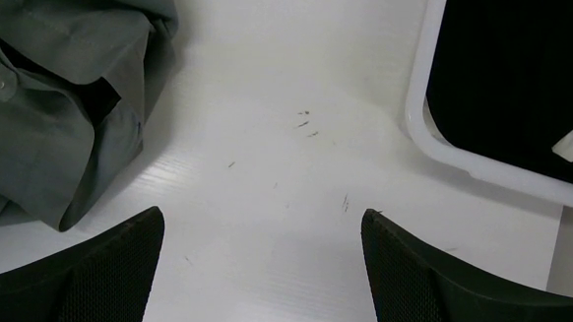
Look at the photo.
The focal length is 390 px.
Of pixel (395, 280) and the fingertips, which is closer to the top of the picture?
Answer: The fingertips.
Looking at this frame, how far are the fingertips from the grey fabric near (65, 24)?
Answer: 25.4 centimeters.
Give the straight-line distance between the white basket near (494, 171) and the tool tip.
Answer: 22.5 centimeters.
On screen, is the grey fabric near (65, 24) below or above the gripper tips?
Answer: Above.
